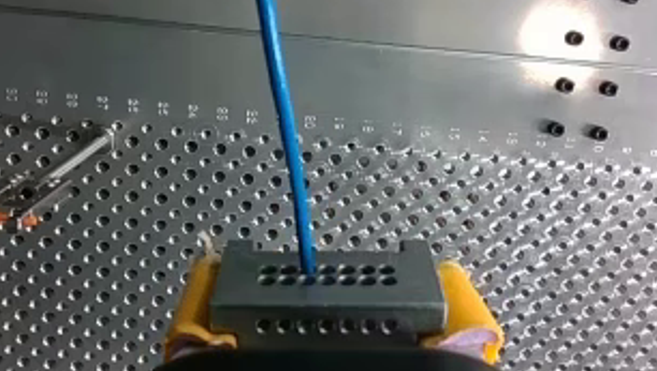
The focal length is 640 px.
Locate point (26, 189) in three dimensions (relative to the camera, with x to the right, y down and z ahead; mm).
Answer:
(-152, 2, 325)

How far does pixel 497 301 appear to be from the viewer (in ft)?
1.59

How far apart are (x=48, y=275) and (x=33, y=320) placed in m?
0.04

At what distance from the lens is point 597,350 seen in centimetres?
50.0

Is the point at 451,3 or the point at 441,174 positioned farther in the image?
the point at 441,174

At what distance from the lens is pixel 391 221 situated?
1.526 ft

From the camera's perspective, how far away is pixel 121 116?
1.434ft

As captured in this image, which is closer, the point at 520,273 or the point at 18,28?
the point at 18,28

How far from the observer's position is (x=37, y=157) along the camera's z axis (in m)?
0.44

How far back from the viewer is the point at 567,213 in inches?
18.33

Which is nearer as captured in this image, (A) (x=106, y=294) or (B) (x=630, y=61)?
(B) (x=630, y=61)

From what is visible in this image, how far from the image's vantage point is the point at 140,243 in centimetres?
46.5

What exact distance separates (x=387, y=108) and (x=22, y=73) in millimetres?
244

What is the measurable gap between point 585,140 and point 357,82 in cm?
16.2

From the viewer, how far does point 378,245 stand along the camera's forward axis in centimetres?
47.5

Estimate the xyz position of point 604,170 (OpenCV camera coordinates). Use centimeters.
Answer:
(19.3, -1.0, 45.6)

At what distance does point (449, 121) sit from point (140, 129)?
0.21 meters

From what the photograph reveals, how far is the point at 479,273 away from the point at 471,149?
95 millimetres

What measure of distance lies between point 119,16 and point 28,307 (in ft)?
0.74

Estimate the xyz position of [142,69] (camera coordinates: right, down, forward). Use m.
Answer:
(-0.123, -0.077, 0.428)

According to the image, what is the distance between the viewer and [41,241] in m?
0.46
